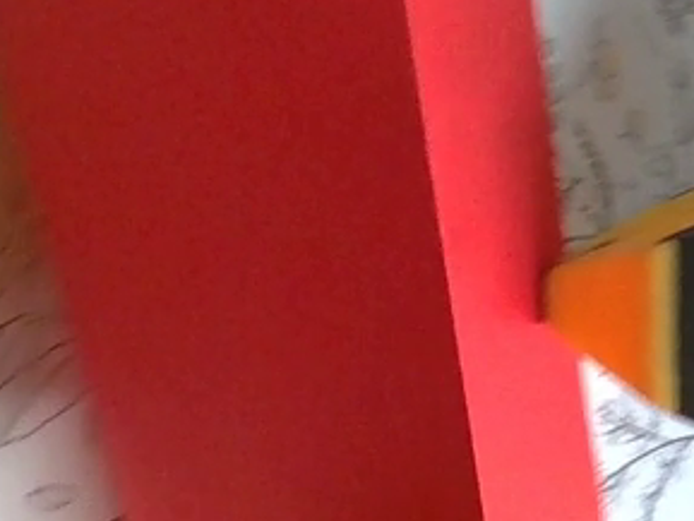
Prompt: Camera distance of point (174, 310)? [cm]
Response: Approx. 10.5 cm

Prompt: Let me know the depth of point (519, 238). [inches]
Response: Approx. 7.8 in

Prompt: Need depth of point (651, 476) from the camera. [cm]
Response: Approx. 24.7 cm

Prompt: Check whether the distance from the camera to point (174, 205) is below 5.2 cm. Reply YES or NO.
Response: NO

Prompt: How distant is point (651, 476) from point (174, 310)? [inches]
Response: Approx. 7.2 in

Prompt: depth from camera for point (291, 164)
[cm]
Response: Approx. 8.8 cm

